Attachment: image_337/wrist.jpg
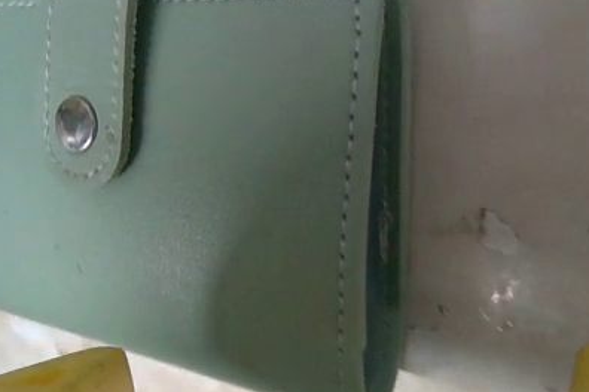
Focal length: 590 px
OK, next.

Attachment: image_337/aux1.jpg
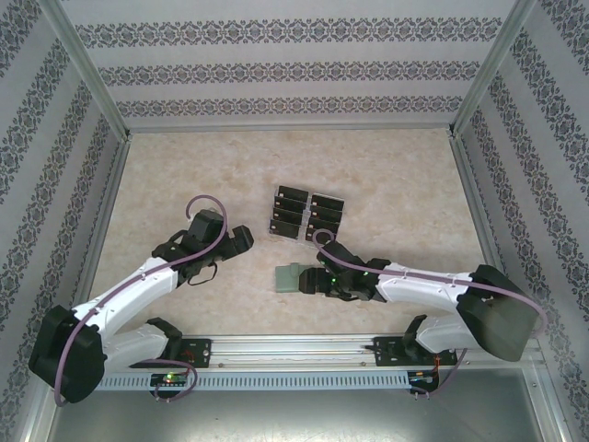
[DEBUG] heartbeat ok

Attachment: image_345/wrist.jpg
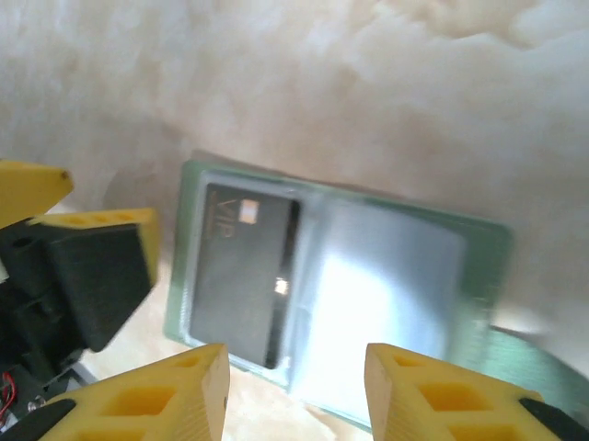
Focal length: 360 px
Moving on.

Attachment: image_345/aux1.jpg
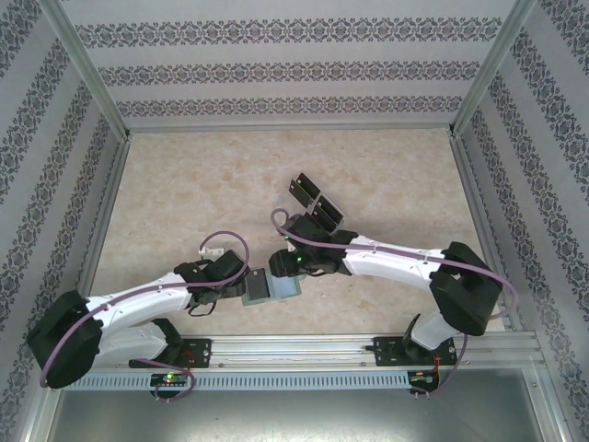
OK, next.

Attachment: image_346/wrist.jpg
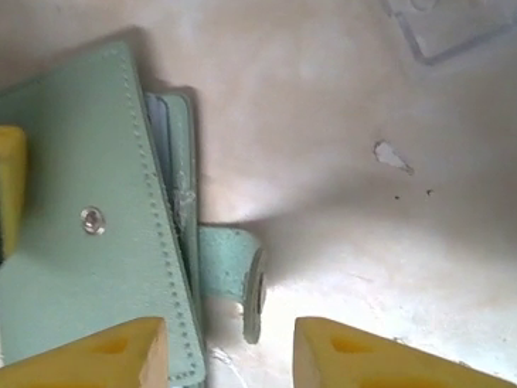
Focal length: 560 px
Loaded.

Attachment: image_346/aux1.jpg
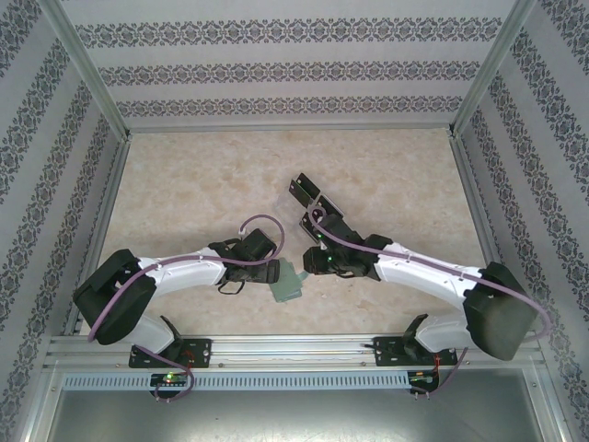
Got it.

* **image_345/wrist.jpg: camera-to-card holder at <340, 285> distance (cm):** 16
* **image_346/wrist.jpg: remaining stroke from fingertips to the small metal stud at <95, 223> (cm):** 8
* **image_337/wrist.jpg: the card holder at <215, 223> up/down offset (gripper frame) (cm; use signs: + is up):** 2
